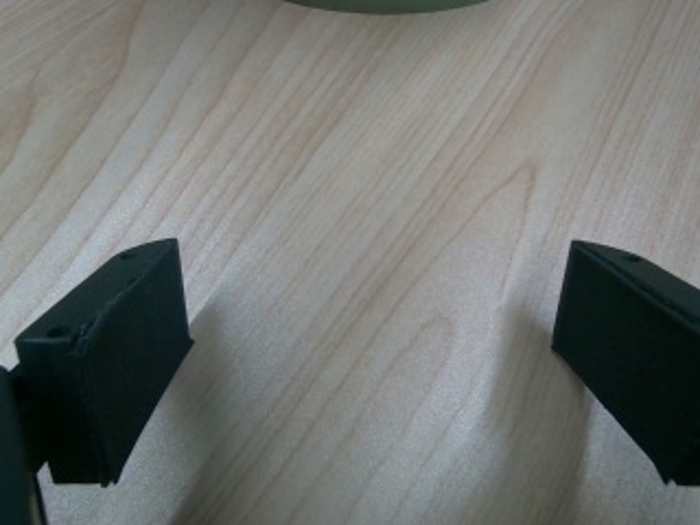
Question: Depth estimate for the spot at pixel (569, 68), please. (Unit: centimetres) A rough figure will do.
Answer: 14 centimetres

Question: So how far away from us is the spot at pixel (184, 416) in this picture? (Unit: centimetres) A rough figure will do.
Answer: 9 centimetres

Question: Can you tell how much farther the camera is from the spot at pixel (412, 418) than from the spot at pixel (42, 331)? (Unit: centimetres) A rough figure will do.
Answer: 4 centimetres

